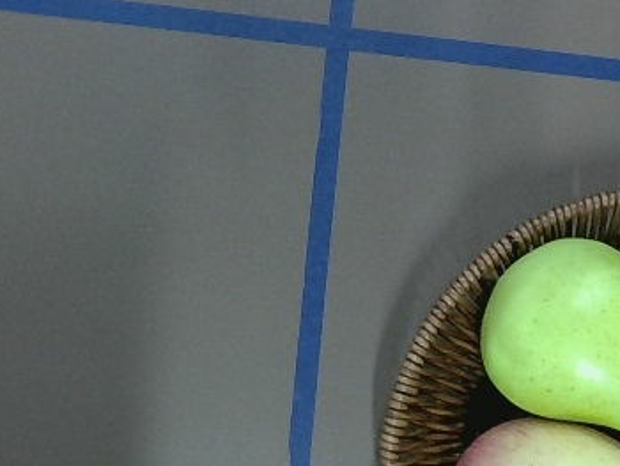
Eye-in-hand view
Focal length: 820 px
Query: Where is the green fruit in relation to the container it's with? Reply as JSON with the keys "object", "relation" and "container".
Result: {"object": "green fruit", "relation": "in", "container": "wicker basket"}
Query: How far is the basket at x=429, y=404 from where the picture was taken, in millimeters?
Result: 334 mm
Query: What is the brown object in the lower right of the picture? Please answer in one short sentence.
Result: It is a woven wicker basket.
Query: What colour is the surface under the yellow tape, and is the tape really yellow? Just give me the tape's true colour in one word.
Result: Blue
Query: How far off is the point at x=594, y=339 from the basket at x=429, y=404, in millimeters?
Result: 75 mm
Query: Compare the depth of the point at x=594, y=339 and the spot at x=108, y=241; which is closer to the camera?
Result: The point at x=594, y=339
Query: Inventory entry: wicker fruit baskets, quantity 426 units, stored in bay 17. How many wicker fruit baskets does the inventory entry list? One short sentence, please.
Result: The entry lists 426 units of wicker fruit baskets.
